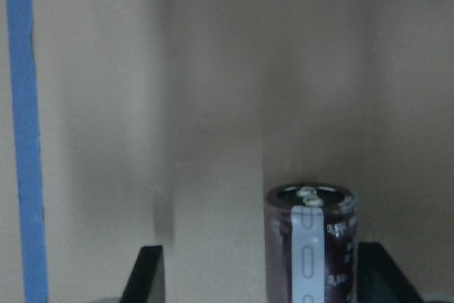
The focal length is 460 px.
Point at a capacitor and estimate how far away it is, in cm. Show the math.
Location: (309, 216)
Endpoints: (266, 260), (354, 260)
Apparent size = 354 - 266 = 88 px
True size ≈ 2.8 cm
Depth = focal length × true size / apparent size = 460 × 2.8 / 88 = 14.6 cm
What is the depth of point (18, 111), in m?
0.17
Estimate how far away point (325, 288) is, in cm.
14.1
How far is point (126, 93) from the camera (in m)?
0.17
